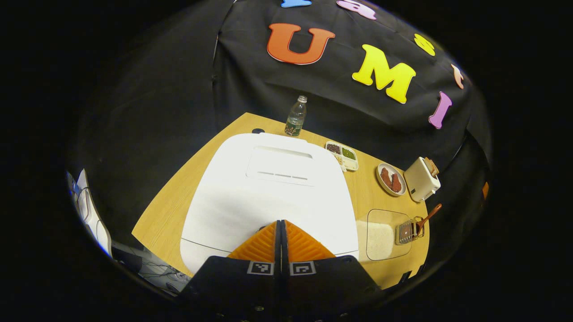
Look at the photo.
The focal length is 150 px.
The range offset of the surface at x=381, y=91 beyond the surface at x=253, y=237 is 399 millimetres.
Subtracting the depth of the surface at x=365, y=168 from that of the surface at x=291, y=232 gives -409 millimetres.
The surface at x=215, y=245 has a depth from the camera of 110 millimetres.
